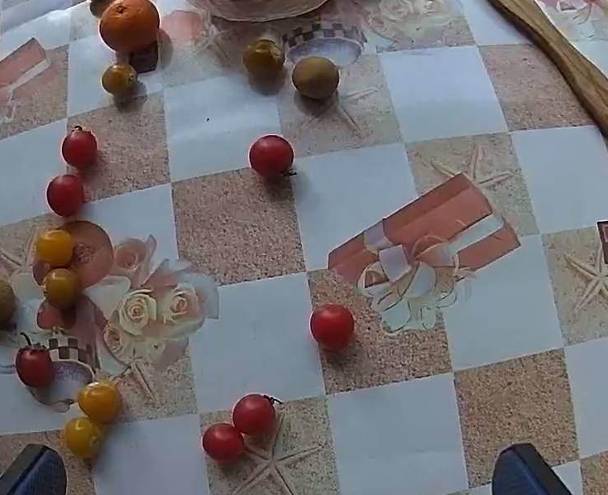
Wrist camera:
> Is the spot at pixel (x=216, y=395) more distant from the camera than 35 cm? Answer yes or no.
no
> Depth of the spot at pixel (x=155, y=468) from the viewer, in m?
approximately 0.238 m
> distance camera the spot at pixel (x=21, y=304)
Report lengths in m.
approximately 0.263 m
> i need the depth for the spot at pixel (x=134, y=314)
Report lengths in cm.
approximately 25.9 cm
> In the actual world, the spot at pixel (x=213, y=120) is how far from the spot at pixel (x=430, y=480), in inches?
approximately 9.0 in
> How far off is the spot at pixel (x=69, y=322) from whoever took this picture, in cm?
approximately 26.0 cm
